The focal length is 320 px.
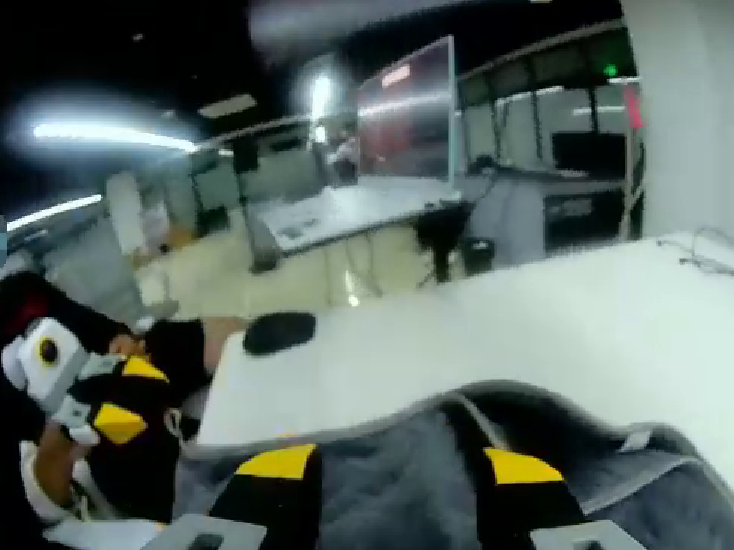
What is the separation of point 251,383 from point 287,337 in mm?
78

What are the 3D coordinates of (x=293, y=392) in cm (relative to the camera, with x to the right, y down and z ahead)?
(-7.5, 11.5, 29.2)

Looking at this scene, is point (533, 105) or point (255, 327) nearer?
point (255, 327)

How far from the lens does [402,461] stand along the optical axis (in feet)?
0.60

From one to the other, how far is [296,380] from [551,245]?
2132mm

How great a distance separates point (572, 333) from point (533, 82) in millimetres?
4244

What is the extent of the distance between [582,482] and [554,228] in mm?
2157

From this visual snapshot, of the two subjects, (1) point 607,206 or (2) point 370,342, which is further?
(1) point 607,206

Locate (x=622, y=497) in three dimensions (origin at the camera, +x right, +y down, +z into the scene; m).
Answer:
(0.150, 0.128, 0.104)

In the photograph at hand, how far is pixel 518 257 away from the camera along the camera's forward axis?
211.8 centimetres

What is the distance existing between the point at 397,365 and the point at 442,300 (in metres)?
0.15

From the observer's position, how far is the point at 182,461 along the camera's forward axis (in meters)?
0.19

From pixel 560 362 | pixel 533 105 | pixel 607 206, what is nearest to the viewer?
pixel 560 362

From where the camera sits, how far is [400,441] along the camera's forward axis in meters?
0.20

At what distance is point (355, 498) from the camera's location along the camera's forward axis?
160mm

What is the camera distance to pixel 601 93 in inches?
87.95

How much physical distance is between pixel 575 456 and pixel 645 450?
5.3 centimetres

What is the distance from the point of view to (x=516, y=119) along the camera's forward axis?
363.7 cm

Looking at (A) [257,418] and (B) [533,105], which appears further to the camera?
(B) [533,105]

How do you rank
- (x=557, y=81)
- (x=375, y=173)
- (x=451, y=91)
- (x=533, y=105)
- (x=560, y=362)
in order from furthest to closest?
(x=533, y=105) > (x=557, y=81) > (x=375, y=173) > (x=451, y=91) > (x=560, y=362)

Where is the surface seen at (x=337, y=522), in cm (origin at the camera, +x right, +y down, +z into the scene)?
(-2.1, 14.6, 14.6)

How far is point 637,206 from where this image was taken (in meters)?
1.81

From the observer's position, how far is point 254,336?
0.38 metres
